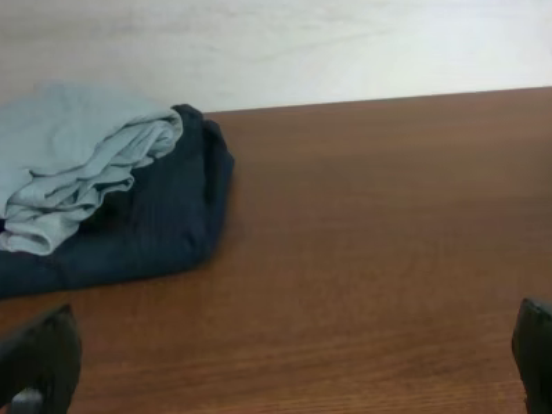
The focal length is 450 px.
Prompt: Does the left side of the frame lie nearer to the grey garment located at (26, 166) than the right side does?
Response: Yes.

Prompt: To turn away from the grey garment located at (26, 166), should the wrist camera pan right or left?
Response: Right.

